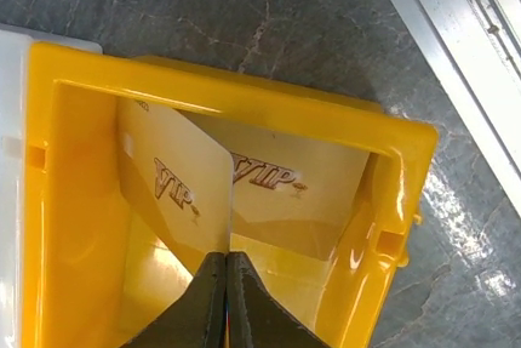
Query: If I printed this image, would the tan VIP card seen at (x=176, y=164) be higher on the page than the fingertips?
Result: Yes.
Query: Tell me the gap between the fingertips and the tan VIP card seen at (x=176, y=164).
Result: Around 3.9 cm.
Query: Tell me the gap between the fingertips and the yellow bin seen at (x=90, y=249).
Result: Around 8.3 cm.
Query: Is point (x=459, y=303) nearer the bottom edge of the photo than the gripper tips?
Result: Yes.
